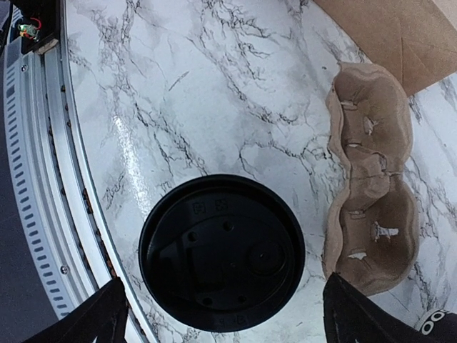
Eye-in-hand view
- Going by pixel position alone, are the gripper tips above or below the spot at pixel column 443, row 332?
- Above.
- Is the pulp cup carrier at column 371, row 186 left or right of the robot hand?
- Right.
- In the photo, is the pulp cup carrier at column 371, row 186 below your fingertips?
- No.
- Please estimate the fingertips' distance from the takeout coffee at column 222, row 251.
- 2.2 cm.
